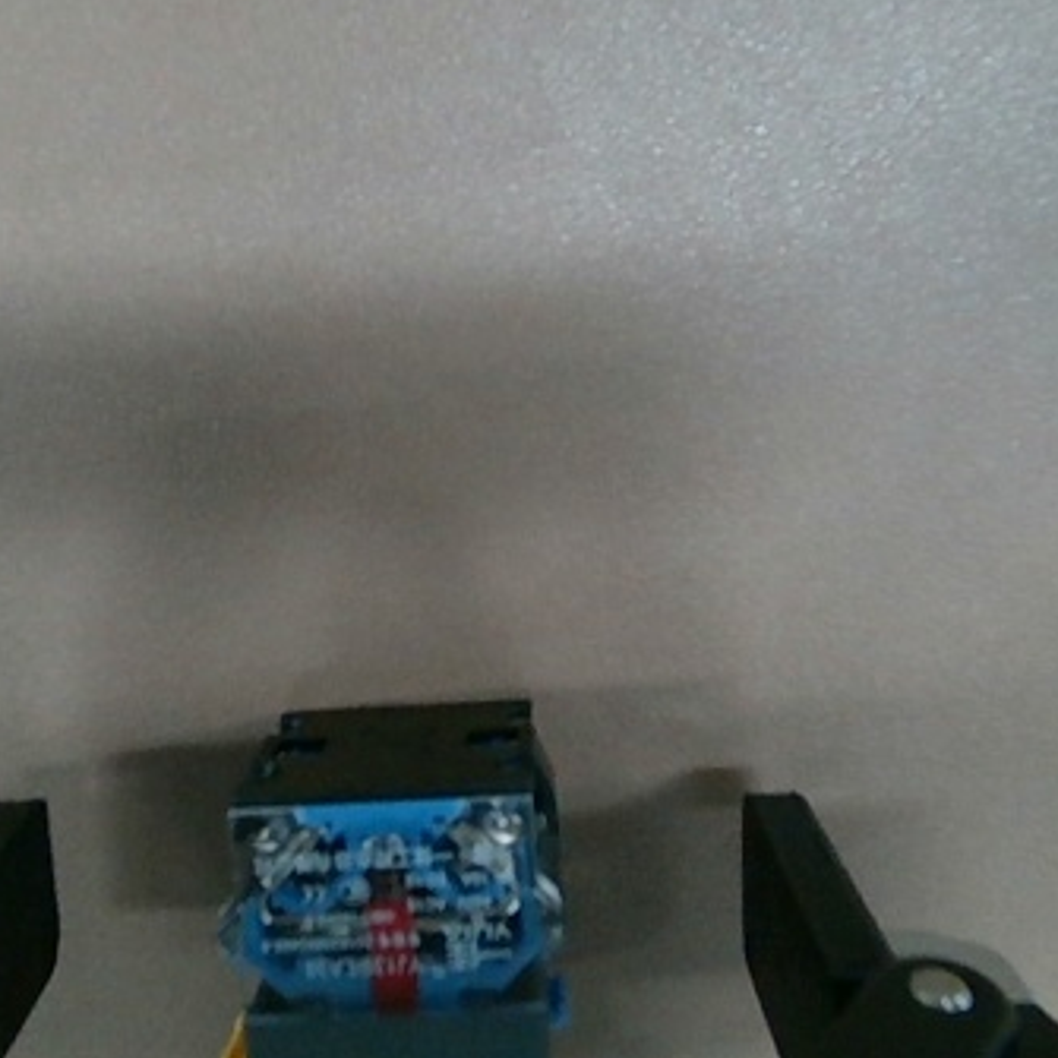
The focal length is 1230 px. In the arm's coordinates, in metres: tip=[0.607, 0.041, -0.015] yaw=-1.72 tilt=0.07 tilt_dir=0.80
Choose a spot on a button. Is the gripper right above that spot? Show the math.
Button: pixel (390, 917)
Where the gripper would land: (397, 822)
Offset right in the picture: about 0.005 m
Offset up in the picture: about 0.010 m (measured in the arm's xy plane; from this camera angle, the point appears below the landing spot)
Picture right, in the arm's axes = (cos(yaw), sin(yaw)) = (cos(-1.72), sin(-1.72)) = (-0.149, -0.989)
Picture up, in the arm's axes = (-sin(yaw), cos(yaw)) = (0.989, -0.149)
Move = offset right * picture right + offset up * picture up = 0.005 * (-0.149, -0.989) + 0.010 * (0.989, -0.149) = (0.009, -0.006) m
New position = tip + move = (0.607, 0.041) + (0.009, -0.006) = (0.616, 0.035) m
Length of the move = sqrt(0.009^2 + (-0.006)^2) = 0.011 m
Lined up (within 0.02 m)? 0.011 < 0.02, so yes
